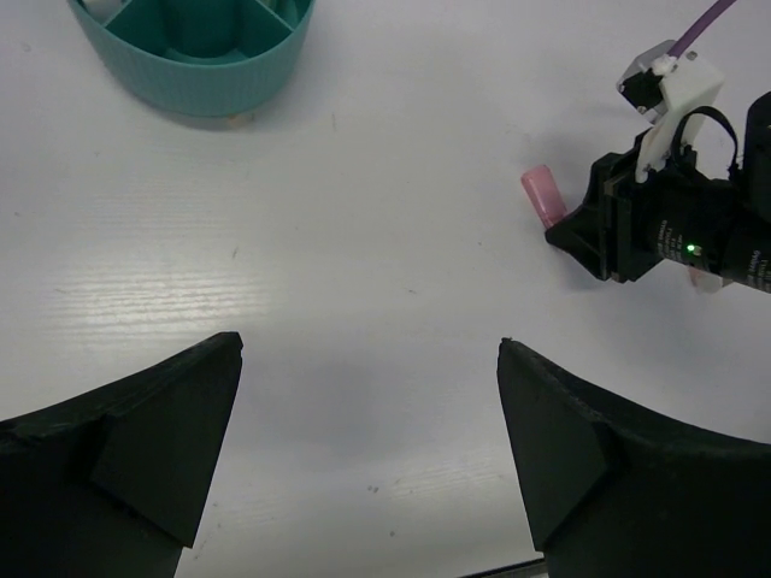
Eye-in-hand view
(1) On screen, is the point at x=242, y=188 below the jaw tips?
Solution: No
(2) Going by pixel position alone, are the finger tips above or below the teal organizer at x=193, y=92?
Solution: Below
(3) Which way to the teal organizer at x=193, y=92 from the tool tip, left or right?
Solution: Left
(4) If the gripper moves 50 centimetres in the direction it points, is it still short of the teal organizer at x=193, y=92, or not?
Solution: No
